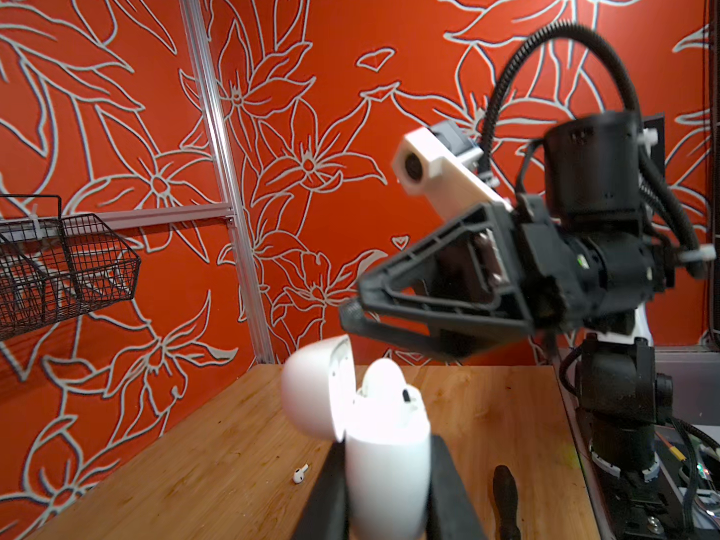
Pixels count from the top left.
Input: Which of the round white charging case at (387,493) or the surface at (506,309) is the shorter distance from the camera?
Output: the round white charging case at (387,493)
Input: Give me the depth of the dark-handled screwdriver at (504,493). (Unit: mm)
Output: ~368 millimeters
Input: Which is closer: the white earbud at (384,385), the surface at (711,273)?
Output: the white earbud at (384,385)
Input: Taking the surface at (670,168) as the reference, how far behind it is the surface at (157,319) in depth, in mm?
Output: ~175 millimeters
